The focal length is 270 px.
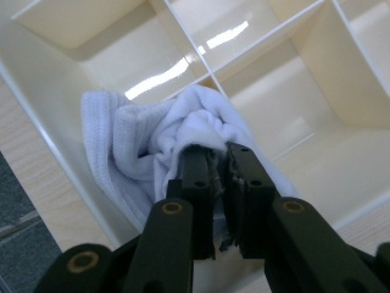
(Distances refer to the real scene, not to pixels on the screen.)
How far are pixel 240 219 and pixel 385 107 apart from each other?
0.09m

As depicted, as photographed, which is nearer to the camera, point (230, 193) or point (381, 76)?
point (230, 193)

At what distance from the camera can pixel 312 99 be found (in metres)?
0.16

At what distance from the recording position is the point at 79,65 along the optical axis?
15.3 centimetres

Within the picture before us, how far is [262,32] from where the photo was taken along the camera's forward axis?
0.15 meters

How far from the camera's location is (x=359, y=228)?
16.2cm

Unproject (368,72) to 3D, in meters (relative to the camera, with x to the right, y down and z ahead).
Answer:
(0.074, -0.031, 0.111)

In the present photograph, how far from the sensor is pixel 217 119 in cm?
9.8

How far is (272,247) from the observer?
0.249 feet

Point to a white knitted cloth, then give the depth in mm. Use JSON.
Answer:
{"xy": [119, 146], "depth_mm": 87}

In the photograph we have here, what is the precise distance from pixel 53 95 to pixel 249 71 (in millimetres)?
105

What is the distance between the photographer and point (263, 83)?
15.6cm

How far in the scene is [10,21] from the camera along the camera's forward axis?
108mm

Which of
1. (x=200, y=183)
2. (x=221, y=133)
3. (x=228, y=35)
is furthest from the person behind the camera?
(x=228, y=35)

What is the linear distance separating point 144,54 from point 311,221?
129 mm

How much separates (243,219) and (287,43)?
11.9 centimetres

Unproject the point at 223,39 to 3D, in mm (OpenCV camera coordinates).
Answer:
(17, -62, 154)

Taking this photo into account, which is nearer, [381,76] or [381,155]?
[381,155]
